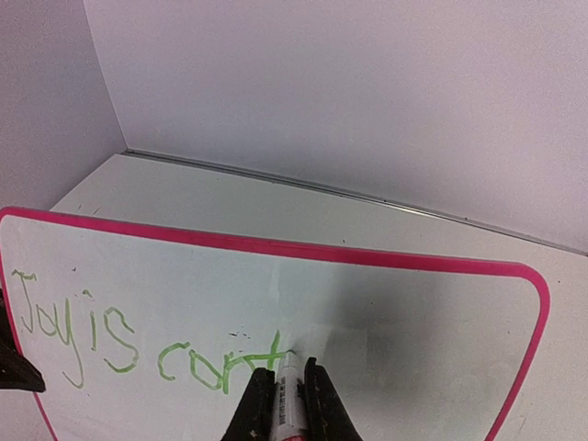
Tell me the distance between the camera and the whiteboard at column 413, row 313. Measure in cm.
12.8cm

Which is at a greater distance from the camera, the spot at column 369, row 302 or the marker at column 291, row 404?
The spot at column 369, row 302

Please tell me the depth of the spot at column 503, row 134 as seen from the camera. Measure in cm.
38.5cm

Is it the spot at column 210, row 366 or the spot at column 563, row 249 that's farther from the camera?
The spot at column 563, row 249

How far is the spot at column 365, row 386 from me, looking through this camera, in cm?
13.7cm

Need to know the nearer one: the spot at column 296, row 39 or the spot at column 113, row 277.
The spot at column 113, row 277

